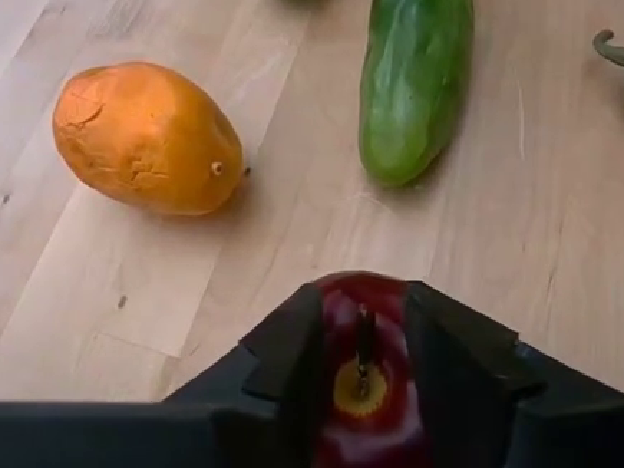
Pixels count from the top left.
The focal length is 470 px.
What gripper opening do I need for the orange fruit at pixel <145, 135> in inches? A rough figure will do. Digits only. 2
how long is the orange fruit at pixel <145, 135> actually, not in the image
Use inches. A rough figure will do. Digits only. 3
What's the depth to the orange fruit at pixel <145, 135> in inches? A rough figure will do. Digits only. 7
